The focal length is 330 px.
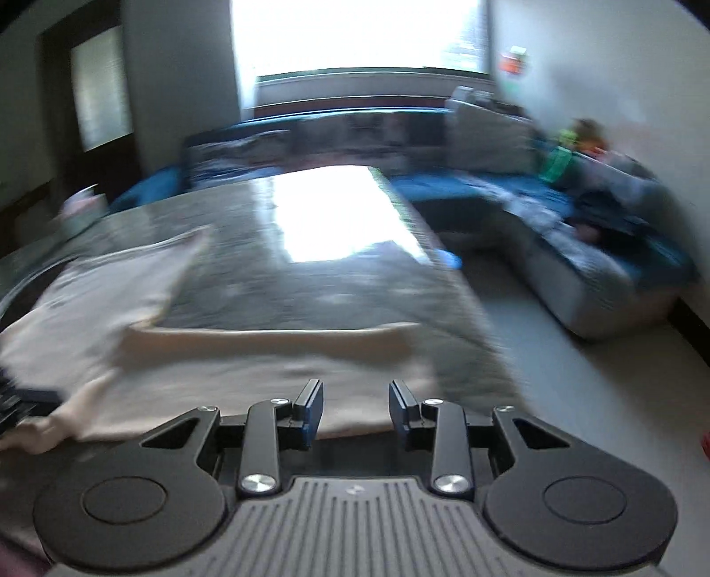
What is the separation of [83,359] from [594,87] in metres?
2.368

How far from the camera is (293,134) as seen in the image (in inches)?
67.47

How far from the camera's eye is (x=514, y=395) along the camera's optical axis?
7.09 inches

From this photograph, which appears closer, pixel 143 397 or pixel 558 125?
pixel 143 397

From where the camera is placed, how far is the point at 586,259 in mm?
947

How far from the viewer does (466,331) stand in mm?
231

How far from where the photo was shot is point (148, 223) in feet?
1.606

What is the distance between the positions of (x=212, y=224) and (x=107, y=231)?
0.296m

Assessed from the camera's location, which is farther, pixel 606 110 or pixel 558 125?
pixel 558 125

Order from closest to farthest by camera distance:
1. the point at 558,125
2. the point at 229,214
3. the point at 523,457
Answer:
the point at 523,457 < the point at 229,214 < the point at 558,125

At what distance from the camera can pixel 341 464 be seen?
0.513 ft

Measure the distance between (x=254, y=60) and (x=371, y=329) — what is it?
2.870 m

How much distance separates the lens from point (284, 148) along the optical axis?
1725mm

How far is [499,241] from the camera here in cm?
156.5

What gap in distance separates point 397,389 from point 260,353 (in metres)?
0.134

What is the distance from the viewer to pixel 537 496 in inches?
1.77

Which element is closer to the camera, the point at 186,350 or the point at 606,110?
the point at 186,350

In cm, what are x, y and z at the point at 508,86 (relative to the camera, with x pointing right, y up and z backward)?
(127.6, 184.6, -207.5)

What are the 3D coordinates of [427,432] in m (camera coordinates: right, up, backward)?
(0.021, -0.038, -0.091)

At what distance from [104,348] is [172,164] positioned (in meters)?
2.137

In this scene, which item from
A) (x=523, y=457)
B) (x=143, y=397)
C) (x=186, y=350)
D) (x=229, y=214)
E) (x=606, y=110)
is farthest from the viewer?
(x=606, y=110)

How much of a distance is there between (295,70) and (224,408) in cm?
287.5

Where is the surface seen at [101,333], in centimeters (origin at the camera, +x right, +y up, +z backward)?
(-24.2, -2.6, -24.2)
